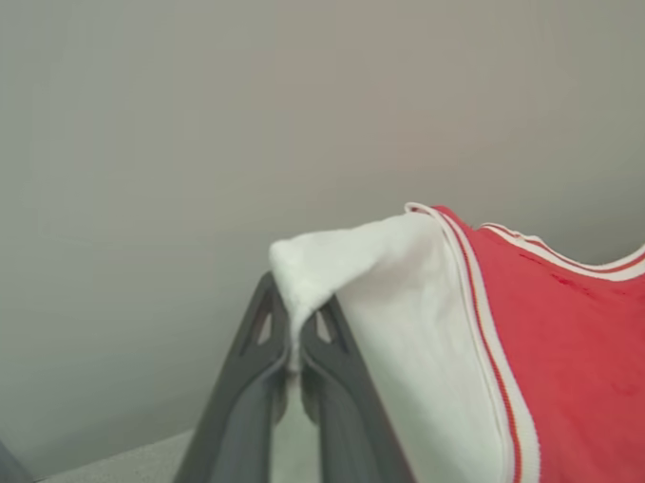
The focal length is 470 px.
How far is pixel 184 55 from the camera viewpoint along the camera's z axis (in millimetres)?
355

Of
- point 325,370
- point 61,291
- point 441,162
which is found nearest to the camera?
point 325,370

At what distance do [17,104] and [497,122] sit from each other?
0.43 metres

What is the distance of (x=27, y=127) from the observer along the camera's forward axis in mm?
341

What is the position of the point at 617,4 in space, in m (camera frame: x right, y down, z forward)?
(0.276, -0.223, 0.459)

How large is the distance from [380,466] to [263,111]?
0.37 m

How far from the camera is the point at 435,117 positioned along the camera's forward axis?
1.506 feet

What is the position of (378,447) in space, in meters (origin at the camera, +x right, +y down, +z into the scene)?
(0.008, 0.029, 0.065)

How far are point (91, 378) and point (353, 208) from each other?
34.6cm

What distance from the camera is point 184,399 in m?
0.55

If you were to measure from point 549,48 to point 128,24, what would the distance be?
0.38 meters

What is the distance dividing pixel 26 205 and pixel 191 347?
233 mm

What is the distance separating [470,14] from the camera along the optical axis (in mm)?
416

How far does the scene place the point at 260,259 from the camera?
47.8 centimetres

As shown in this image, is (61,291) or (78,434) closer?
(61,291)

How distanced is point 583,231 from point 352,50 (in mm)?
402

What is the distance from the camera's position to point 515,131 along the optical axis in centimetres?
49.9

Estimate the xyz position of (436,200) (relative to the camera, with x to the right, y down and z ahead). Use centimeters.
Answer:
(12.1, -4.4, 51.4)

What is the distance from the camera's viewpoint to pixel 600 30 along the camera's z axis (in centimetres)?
46.7

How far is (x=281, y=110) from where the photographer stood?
0.40 m

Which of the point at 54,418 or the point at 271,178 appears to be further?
the point at 54,418

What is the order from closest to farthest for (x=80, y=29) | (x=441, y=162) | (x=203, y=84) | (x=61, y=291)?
(x=80, y=29), (x=203, y=84), (x=61, y=291), (x=441, y=162)

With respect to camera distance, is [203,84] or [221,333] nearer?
[203,84]
